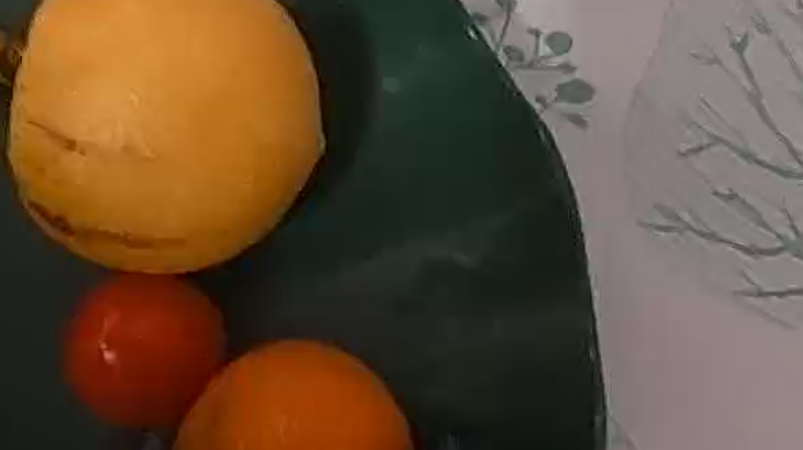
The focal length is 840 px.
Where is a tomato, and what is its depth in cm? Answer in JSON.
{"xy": [142, 333], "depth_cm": 13.2}
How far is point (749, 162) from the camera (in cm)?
15.0
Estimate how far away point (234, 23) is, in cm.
12.1
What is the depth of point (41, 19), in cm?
12.7
